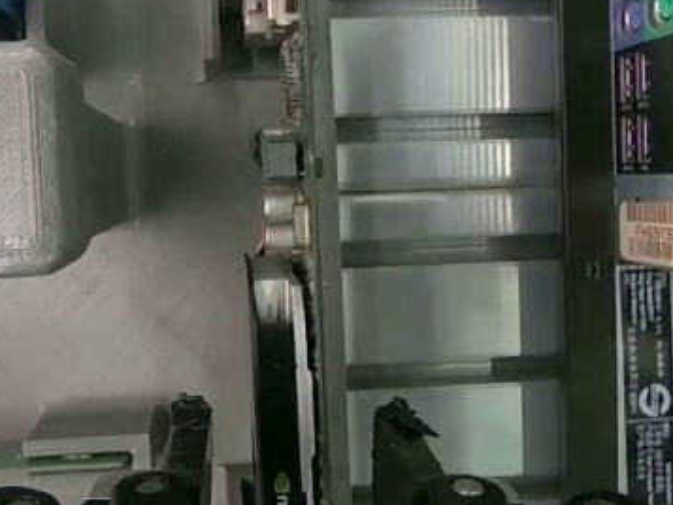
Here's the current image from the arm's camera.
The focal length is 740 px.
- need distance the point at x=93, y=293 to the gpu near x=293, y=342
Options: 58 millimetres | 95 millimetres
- 95 millimetres
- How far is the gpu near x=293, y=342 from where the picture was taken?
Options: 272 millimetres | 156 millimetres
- 156 millimetres
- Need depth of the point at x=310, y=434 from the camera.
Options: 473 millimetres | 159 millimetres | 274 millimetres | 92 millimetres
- 159 millimetres
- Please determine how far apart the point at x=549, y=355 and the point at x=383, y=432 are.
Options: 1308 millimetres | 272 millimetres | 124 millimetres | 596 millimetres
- 124 millimetres
